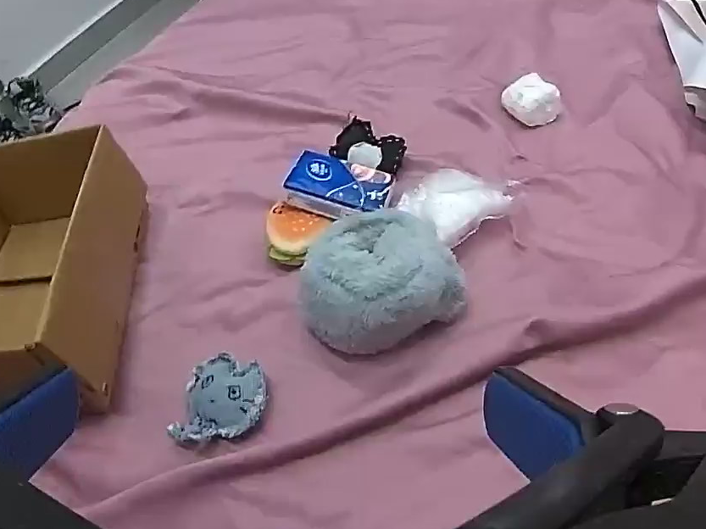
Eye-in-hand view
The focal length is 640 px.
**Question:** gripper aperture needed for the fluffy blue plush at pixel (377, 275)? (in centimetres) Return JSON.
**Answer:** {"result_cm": 9.3}

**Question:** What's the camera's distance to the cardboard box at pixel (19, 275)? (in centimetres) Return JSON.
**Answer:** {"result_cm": 51.0}

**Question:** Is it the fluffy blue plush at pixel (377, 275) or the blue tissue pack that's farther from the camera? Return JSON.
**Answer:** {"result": "blue tissue pack"}

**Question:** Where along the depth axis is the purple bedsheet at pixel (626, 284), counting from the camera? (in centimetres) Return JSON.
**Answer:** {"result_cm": 34.5}

